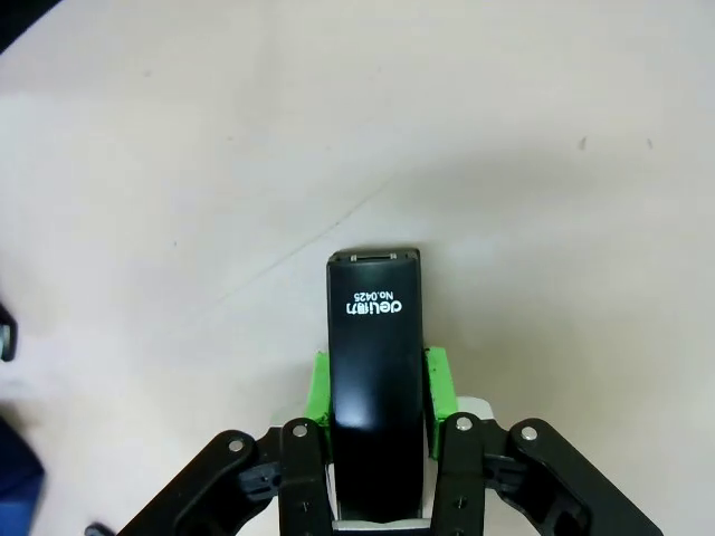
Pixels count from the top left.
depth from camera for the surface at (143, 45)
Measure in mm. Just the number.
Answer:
162
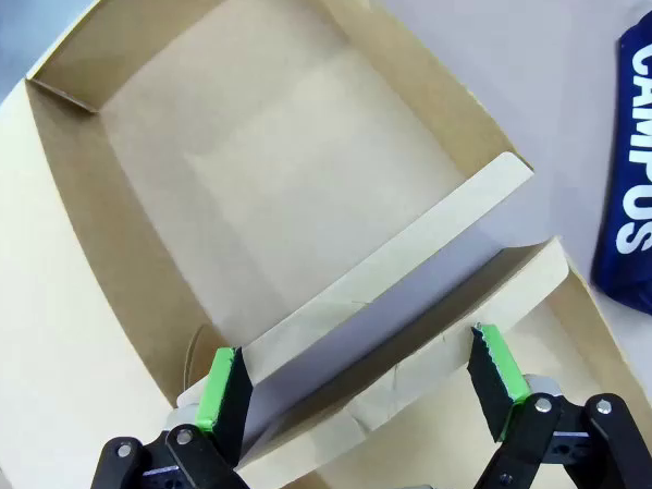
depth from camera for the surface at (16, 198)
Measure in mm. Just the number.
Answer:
180
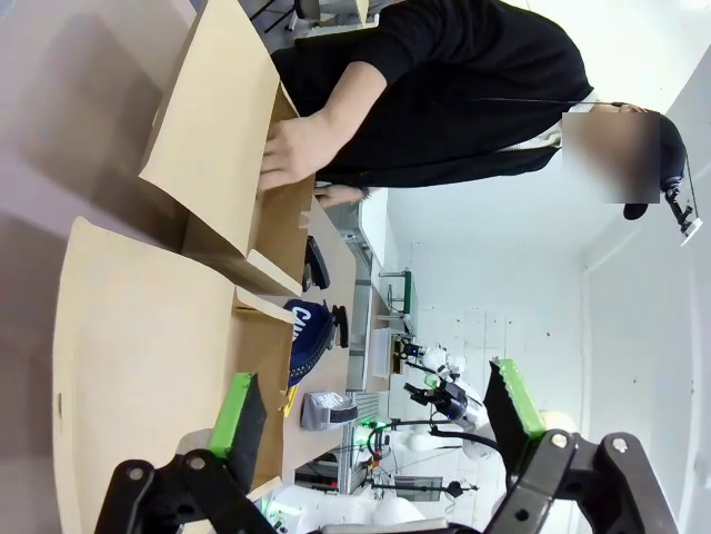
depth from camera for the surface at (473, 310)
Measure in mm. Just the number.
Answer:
3537
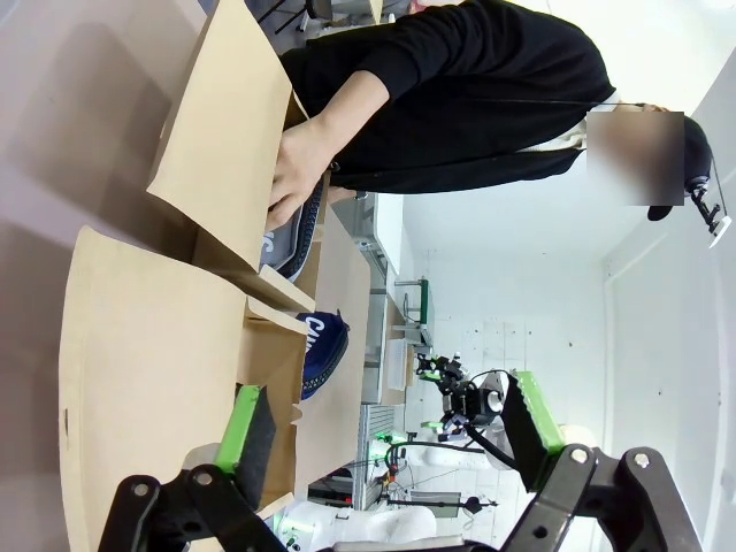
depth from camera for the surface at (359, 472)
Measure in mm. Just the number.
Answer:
1946
